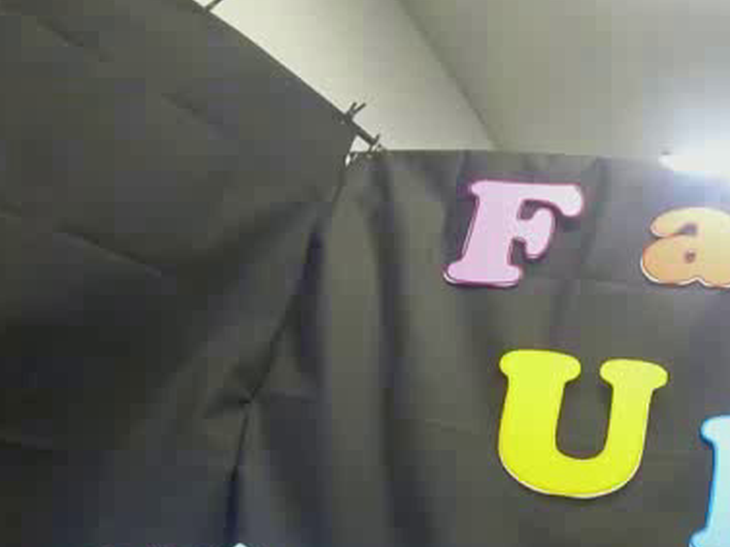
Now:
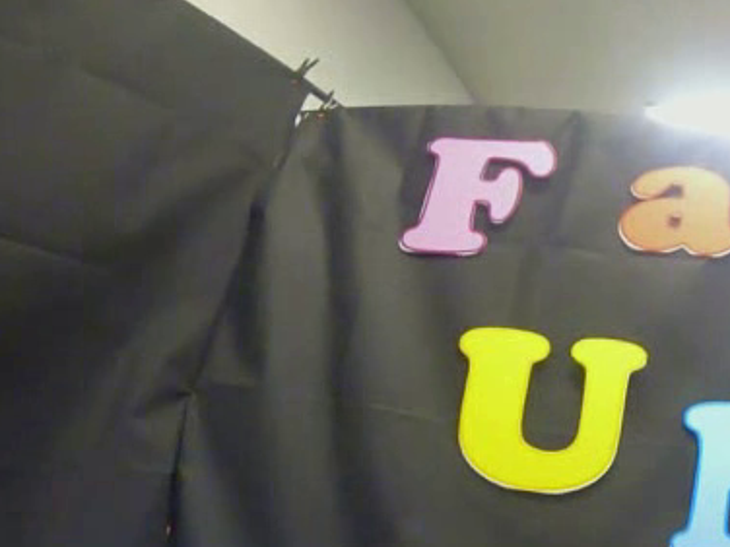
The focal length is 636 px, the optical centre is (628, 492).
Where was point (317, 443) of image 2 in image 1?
[370, 448]
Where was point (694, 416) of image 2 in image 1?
[710, 427]
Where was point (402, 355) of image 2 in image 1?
[448, 374]
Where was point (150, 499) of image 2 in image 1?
[212, 493]
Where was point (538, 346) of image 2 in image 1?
[570, 366]
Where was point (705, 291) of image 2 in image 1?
[719, 318]
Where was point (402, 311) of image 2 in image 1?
[448, 334]
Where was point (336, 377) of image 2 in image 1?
[388, 390]
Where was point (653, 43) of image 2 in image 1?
[665, 94]
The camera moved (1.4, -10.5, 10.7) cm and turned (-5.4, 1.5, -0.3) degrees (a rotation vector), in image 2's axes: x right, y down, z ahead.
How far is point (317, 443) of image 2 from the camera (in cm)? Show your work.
Match in image 1: (370, 448)
Lens distortion: too large to triangulate
Depth ≈ 97.6 cm
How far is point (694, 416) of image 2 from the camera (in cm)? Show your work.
Match in image 1: (710, 427)
Lens distortion: too large to triangulate
Depth ≈ 108.5 cm
